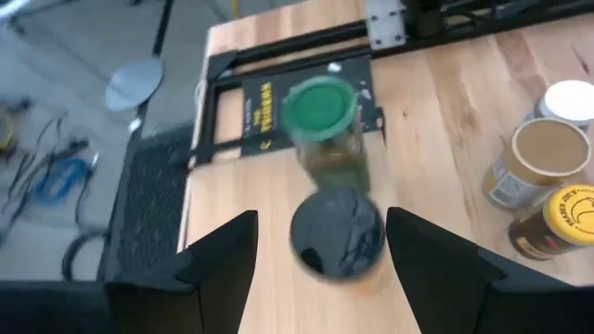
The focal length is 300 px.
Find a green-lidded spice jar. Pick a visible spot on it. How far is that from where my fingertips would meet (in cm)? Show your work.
Where the fingertips would meet: pixel (327, 222), depth: about 11.0 cm
Green-lidded spice jar: pixel (320, 106), depth: about 17.3 cm
Ahead = object depth - fingertip depth = 17.3 - 11.0 = 6.3 cm
Right of the fingertips: about 0.2 cm
Down from the fingertips: about -5.6 cm
Distance = sqrt(ahead^2 + right^2 + down^2) = sqrt(6.3^2 + 0.2^2 + (-5.6)^2) = 8.4 cm
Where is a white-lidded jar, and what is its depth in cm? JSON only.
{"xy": [566, 103], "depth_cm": 27.6}
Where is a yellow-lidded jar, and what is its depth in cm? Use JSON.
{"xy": [553, 231], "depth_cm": 24.9}
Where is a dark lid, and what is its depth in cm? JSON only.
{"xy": [337, 225], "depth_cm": 14.5}
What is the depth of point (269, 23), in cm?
59.2
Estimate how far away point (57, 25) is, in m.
2.373
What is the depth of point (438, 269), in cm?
7.3
